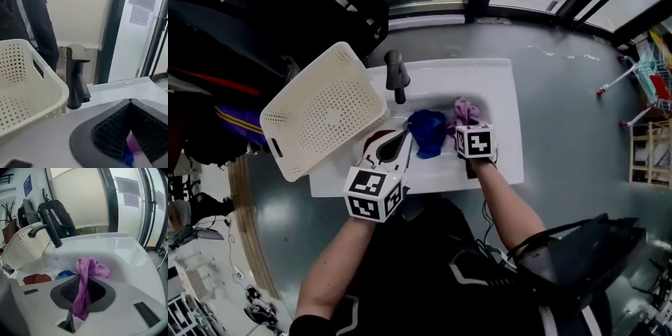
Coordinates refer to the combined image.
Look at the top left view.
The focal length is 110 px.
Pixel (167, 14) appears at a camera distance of 0.9 metres.
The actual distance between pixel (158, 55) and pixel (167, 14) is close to 0.7 metres.
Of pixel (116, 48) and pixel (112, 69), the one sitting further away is pixel (112, 69).
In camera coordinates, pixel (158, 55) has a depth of 1.3 metres.
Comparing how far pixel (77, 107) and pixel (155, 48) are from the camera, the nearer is pixel (77, 107).
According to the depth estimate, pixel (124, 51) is 1.2 metres from the camera.
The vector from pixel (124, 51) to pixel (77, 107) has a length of 1.1 metres.
